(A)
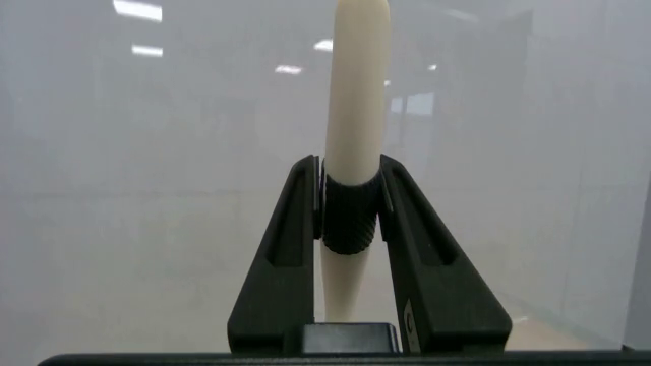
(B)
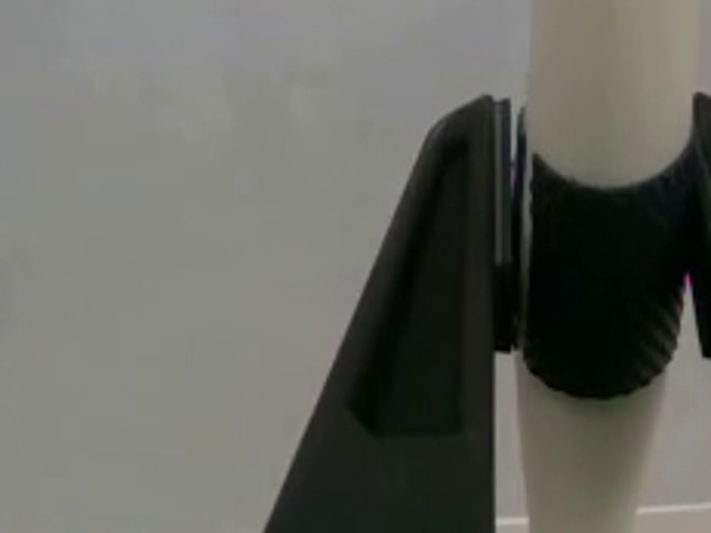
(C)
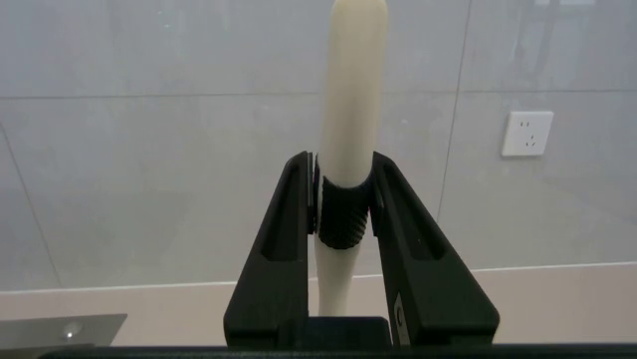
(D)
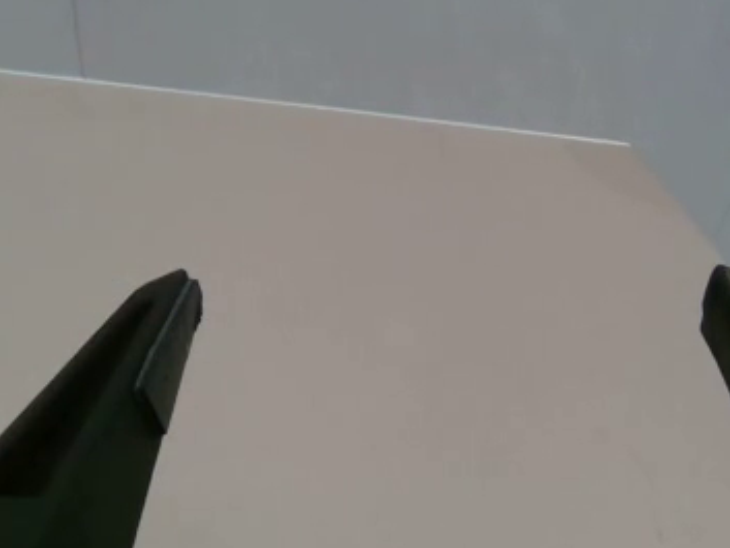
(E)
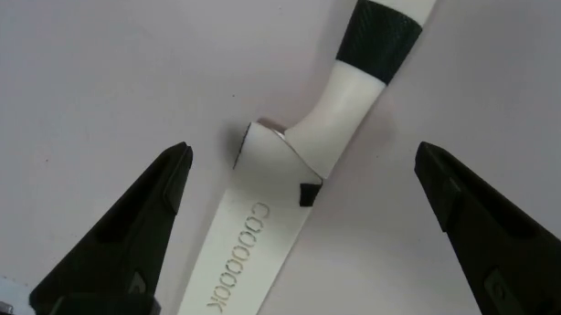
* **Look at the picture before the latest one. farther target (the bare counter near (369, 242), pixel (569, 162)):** Pixel (569, 162)
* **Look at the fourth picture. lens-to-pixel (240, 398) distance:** 40.3cm
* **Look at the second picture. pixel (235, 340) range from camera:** 67.7cm
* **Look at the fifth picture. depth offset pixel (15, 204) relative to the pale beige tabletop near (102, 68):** 3.0cm
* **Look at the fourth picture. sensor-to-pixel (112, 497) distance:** 8.5cm
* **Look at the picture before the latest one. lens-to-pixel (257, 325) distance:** 45.0cm
